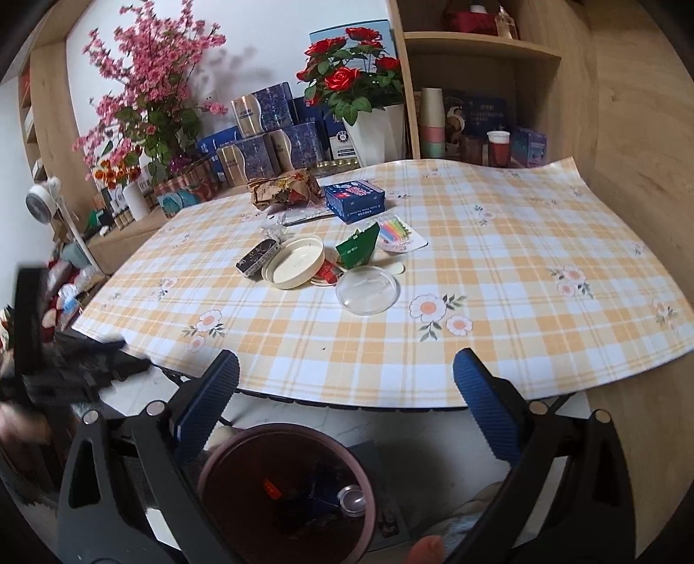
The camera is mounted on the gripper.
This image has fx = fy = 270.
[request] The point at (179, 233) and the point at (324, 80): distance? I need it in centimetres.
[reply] About 52.4 centimetres.
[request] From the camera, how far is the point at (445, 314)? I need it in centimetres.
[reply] That's 25.6 centimetres.
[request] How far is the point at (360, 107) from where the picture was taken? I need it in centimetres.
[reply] Its depth is about 49.2 centimetres.
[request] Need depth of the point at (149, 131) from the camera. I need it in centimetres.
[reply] Roughly 73.4 centimetres.
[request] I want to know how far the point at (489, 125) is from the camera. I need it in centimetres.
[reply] Roughly 70.0 centimetres from the viewpoint.
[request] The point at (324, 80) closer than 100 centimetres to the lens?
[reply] yep
